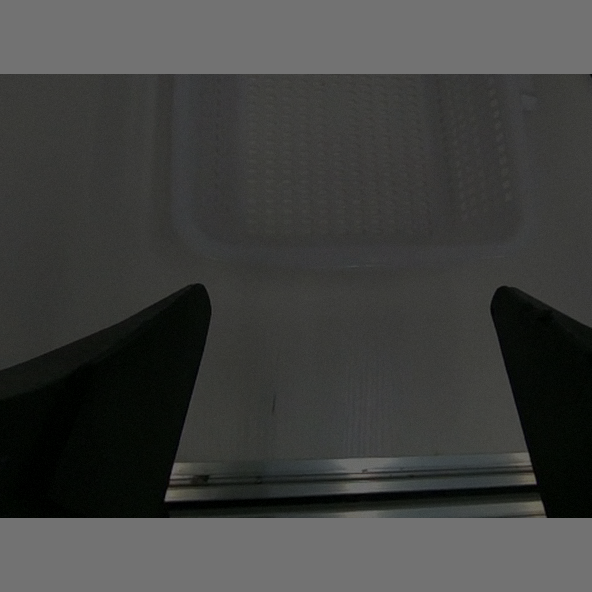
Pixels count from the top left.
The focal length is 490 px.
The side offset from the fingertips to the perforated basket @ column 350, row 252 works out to 0.007 metres left.
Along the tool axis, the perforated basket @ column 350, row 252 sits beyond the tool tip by 0.123 metres.
